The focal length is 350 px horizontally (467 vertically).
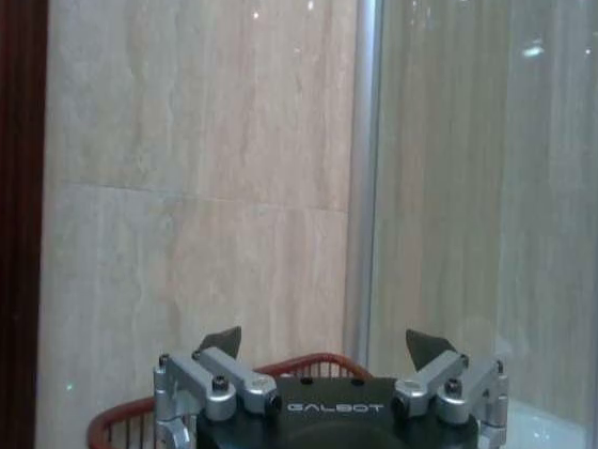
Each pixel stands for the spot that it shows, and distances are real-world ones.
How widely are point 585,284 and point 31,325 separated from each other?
26.24 inches

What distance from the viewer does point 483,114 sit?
0.56 metres

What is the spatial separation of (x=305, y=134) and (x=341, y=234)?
0.16 meters

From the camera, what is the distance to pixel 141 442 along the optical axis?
441 millimetres

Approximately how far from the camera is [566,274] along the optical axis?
46.8cm

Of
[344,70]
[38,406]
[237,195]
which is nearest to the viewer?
[38,406]

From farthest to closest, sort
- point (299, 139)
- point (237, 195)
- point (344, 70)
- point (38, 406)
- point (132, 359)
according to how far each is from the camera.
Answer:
point (344, 70)
point (299, 139)
point (237, 195)
point (132, 359)
point (38, 406)

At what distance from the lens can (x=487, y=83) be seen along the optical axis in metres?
0.56

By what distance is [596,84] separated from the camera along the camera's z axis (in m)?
0.45

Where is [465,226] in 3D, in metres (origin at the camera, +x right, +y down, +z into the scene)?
(0.280, 0.001, 0.577)

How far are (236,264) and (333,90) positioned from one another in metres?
0.30

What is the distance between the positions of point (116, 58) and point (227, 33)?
155 millimetres

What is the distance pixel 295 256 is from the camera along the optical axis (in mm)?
597

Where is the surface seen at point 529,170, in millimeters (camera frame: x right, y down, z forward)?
(344, -61, 508)

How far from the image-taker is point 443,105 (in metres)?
0.60

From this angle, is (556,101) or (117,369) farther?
(556,101)

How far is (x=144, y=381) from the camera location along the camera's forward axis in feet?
1.49

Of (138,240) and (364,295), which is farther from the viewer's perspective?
(364,295)

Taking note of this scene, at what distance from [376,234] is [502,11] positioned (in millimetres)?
345

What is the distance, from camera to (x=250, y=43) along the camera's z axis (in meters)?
0.53

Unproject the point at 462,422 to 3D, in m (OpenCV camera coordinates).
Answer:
(0.058, 0.052, 0.121)

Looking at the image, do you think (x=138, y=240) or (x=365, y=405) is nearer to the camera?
(x=365, y=405)

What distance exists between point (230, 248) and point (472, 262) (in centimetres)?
39.5
